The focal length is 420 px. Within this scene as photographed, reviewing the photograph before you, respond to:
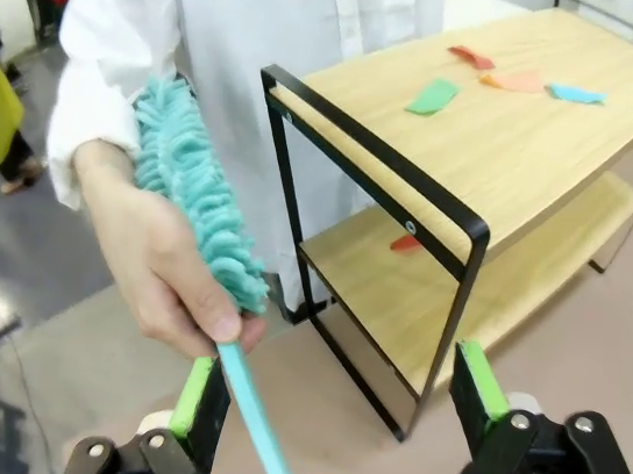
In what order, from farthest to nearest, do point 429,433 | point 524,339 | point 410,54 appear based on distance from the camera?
point 524,339 > point 429,433 > point 410,54

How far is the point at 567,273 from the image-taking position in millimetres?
374

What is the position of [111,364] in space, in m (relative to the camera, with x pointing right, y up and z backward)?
(-0.838, -0.524, -1.538)

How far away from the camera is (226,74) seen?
19.22 inches

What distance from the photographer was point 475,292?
376 millimetres

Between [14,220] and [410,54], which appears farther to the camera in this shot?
[14,220]

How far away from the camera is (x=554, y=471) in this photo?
85 mm

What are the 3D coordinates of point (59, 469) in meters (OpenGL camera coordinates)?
(-0.972, -0.892, -1.221)

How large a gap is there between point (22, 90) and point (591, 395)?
493.6 centimetres

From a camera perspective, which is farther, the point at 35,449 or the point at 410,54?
the point at 35,449

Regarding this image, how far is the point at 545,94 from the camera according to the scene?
0.263m

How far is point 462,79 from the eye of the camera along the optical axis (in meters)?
0.283

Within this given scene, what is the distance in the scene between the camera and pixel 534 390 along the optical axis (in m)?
0.452

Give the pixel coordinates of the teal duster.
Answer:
[194,180]

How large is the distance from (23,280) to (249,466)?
2.089m

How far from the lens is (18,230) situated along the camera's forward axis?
2154 mm

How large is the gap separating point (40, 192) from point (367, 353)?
2689mm

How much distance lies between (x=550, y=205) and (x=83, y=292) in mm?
2043
